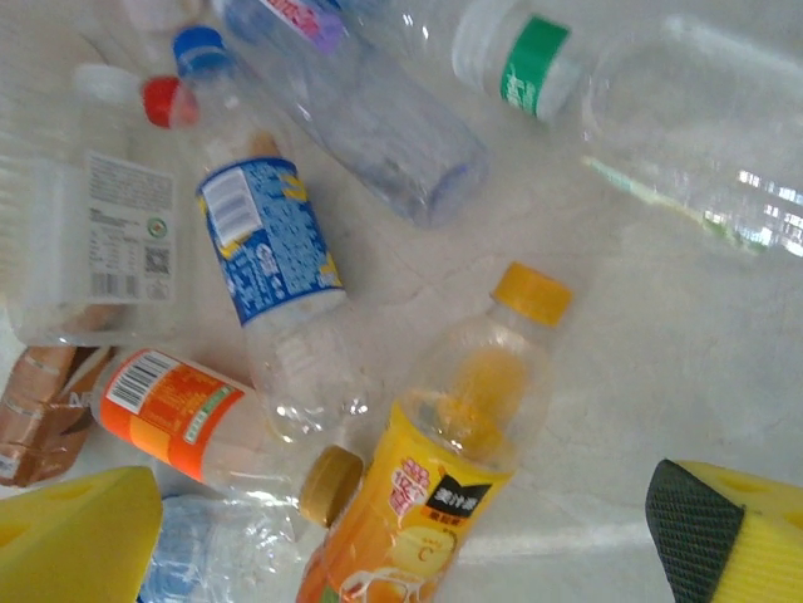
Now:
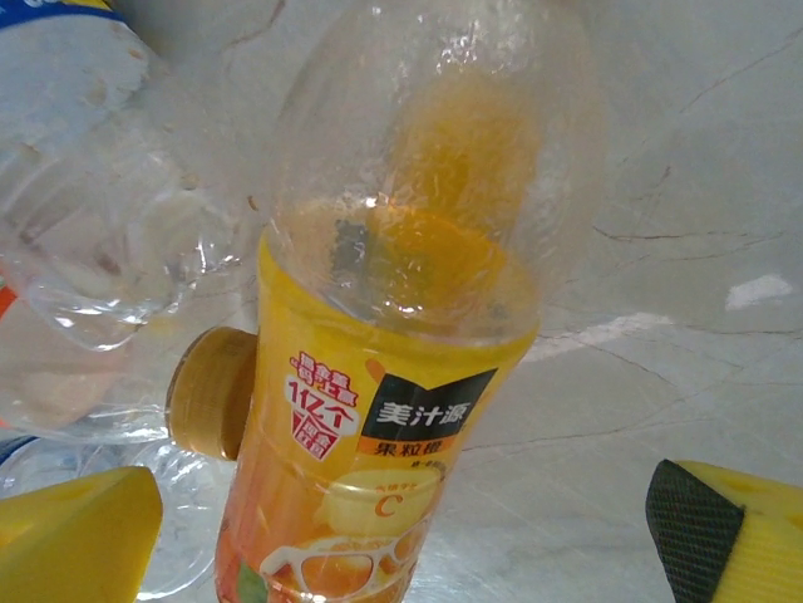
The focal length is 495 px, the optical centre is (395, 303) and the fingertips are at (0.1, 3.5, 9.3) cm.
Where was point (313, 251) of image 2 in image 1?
[422, 413]
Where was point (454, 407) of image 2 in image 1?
[470, 500]
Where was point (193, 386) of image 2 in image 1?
[321, 473]
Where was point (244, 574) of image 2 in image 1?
[326, 592]
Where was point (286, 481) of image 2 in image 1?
[376, 528]
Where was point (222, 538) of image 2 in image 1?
[312, 573]
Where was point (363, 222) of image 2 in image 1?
[447, 405]
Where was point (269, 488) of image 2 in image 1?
[364, 532]
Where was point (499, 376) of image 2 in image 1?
[492, 490]
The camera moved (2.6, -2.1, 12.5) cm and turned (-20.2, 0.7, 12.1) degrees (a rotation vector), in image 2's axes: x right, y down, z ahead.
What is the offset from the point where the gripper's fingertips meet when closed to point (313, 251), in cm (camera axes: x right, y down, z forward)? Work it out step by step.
Same point in image 1: (422, 413)
Lens distortion: small
Corrected for the turn = (422, 413) rotated by (20.2, -0.7, -12.1) degrees = (419, 230)
Disparity in x = 419 - 313 = 106 px
Pixels from centre = 419 - 395 = 24 px
Depth = (focal length * move right - pixels from centre * move ahead) / disparity = (495 * 2.6 - 24 * 12.5) / 106 = (1287 - 300) / 106 = 987 / 106 = 9.3 cm
Right of the camera = (x - centre x) * depth / focal length = (313 - 395) * 9.3 / 495 = -1.5 cm
Down from the camera = (y - centre y) * depth / focal length = (251 - 303) * 9.3 / 495 = -1.0 cm
Offset = (right, down, depth) - fingertips = (-1.5, -1.0, 9.3) - (0.1, 3.5, 9.3) = (-1.6, -4.5, 0.0) cm
Is that point where the fingertips would close? no
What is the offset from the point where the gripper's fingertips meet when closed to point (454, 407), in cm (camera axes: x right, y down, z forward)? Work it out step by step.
Same point in image 1: (470, 500)
Lens distortion: small
Corrected for the turn = (470, 500) rotated by (20.2, -0.7, -12.1) degrees = (478, 299)
Disparity in y = 299 - 407 = -108 px
Pixels from centre = 299 - 303 = -4 px
Depth = (focal length * move down - pixels from centre * move ahead) / disparity = (495 * (-2.1) - (-4) * 12.5) / (-108) = (-1039.5 - (-50)) / (-108) = -989.5 / (-108) = 9.2 cm
Right of the camera = (x - centre x) * depth / focal length = (454 - 395) * 9.2 / 495 = 1.1 cm
Down from the camera = (y - centre y) * depth / focal length = (407 - 303) * 9.2 / 495 = 1.9 cm
Offset = (right, down, depth) - fingertips = (1.1, 1.9, 9.2) - (0.1, 3.5, 9.3) = (1.0, -1.6, -0.1) cm
Is that point where the fingertips would close? maybe
